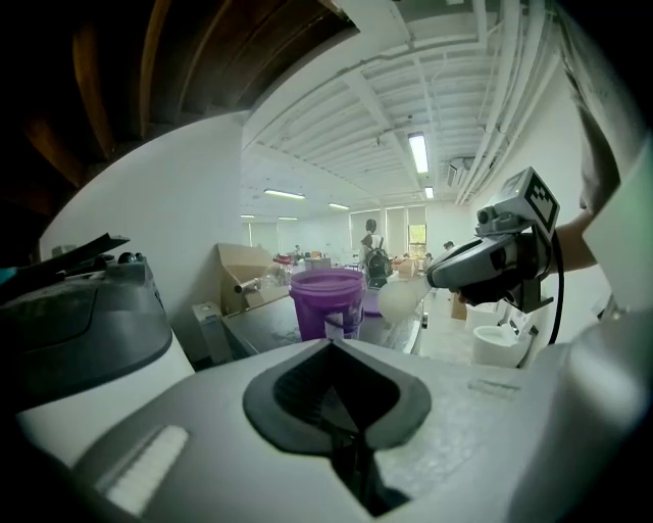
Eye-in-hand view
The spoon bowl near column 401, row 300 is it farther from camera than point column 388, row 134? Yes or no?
No
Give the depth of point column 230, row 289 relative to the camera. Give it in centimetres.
91.0 centimetres
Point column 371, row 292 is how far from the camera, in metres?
0.657 metres
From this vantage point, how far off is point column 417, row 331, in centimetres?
35.8 centimetres
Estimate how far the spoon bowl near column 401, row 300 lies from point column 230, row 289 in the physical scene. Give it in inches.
41.5 inches
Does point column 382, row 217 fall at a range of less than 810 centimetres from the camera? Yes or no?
Yes
